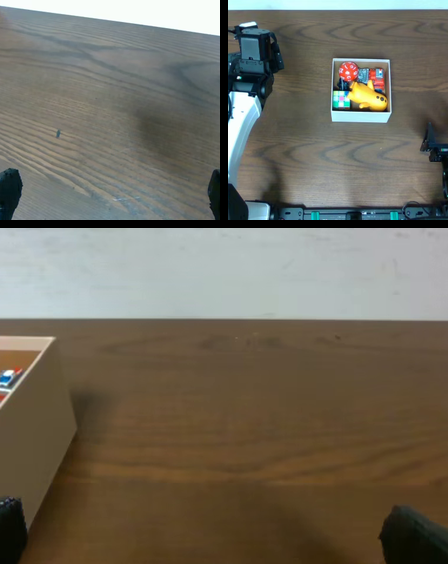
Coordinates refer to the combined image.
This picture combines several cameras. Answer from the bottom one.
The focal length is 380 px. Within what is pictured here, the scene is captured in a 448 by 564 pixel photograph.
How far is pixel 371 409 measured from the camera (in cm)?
42.2

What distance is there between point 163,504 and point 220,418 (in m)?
0.122

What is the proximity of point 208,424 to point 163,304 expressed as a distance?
279mm

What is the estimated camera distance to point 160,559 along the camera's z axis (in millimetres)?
266

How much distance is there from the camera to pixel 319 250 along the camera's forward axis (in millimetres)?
557

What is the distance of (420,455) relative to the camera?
364mm

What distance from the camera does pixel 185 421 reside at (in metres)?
0.394

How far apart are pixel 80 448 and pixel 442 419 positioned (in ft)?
1.209

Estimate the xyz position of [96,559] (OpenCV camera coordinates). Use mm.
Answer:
(-90, 115, 263)

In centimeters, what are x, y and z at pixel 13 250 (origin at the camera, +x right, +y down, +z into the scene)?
(-31.0, -21.4, 53.7)

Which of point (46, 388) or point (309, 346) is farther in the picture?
point (309, 346)

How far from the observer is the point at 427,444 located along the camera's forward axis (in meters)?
0.377

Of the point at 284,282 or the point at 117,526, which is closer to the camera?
the point at 117,526

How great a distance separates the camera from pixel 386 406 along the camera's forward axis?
1.394 feet

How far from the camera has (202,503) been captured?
0.308 m

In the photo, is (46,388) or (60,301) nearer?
(46,388)
